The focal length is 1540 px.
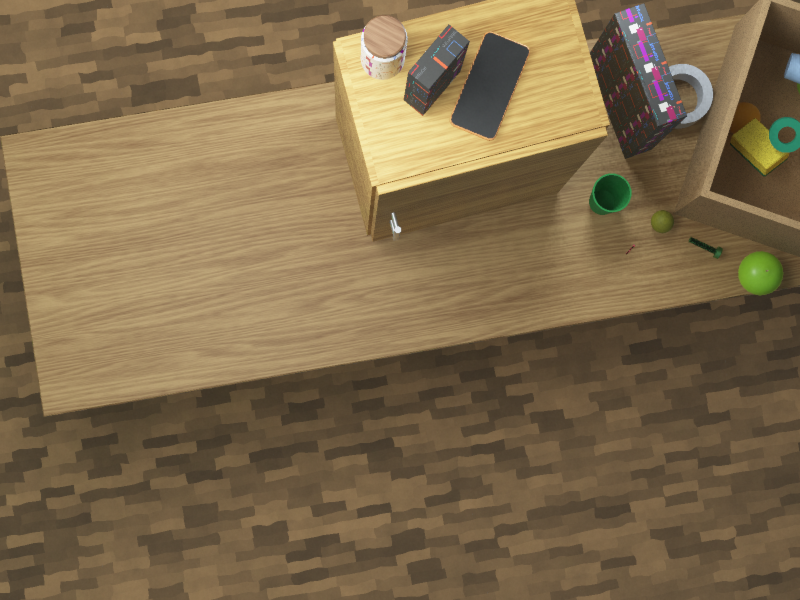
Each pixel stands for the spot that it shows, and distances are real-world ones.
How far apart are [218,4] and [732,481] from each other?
1.589 metres

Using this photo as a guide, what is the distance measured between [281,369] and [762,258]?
2.955ft

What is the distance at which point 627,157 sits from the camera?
2.871 m

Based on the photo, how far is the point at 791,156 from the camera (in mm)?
2893

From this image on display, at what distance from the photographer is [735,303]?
3.502 meters

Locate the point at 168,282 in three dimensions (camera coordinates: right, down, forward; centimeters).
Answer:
(-42.6, -3.2, 283.5)

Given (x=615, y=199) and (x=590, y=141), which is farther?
(x=615, y=199)

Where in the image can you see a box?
(435, 70)

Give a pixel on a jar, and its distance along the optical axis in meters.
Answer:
[383, 47], 2.173 meters

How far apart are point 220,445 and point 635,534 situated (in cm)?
94.8

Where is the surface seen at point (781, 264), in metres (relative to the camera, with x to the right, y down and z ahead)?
(0.712, -0.066, 2.877)

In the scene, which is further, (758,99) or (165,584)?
(165,584)

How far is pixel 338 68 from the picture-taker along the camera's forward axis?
235.3 cm

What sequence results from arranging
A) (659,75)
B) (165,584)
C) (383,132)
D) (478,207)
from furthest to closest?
(165,584) > (478,207) > (659,75) > (383,132)

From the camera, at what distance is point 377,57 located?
7.165 feet

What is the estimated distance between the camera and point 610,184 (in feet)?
9.285

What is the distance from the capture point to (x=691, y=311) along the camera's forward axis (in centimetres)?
349.7

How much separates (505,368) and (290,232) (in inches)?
31.88

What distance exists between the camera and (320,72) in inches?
138.40
